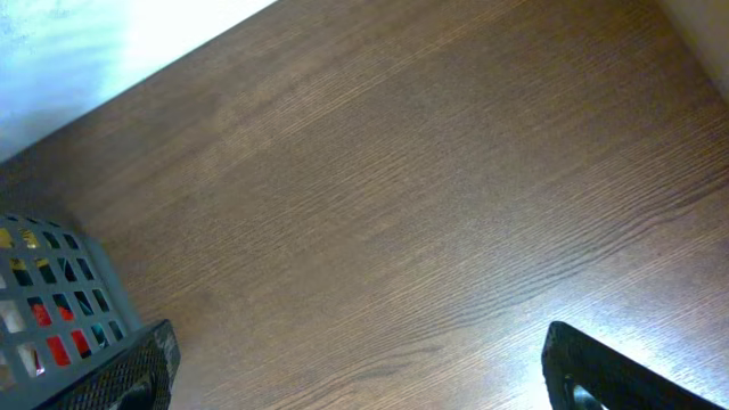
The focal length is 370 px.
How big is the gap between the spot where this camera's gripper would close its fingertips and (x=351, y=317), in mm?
301

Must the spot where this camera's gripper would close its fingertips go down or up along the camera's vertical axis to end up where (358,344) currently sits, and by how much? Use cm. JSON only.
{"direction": "down", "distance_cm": 11.1}

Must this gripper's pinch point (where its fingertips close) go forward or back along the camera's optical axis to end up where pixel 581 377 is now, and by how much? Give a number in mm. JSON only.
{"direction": "back", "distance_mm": 17}

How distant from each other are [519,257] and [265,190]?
27.5 cm

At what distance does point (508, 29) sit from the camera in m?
0.39

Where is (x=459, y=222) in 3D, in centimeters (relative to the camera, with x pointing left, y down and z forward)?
(-10.1, 2.0, 38.0)

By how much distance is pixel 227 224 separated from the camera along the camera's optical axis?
0.41 metres

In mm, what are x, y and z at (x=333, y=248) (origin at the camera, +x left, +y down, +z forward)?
(30, 48, 391)

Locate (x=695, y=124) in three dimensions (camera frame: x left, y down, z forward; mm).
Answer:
(-332, -78, 364)

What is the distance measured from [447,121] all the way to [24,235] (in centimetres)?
41.4

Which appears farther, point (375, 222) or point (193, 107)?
point (193, 107)

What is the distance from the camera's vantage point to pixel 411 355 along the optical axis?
375 mm

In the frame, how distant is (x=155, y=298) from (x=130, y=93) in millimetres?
240

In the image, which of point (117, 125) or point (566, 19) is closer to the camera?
point (566, 19)

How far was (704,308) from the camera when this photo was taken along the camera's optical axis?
13.79 inches

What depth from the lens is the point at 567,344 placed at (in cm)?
8.3

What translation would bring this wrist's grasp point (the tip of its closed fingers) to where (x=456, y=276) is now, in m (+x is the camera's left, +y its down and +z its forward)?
(-0.097, 0.039, 0.282)

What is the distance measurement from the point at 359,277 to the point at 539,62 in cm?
29.4

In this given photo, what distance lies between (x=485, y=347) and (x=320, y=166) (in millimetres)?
251

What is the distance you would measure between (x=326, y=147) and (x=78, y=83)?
0.27 meters

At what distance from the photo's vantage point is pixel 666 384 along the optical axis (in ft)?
0.20

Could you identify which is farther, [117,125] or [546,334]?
[117,125]

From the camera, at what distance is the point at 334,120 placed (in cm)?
40.2

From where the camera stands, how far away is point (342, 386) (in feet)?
1.24

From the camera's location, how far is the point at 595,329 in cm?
35.9
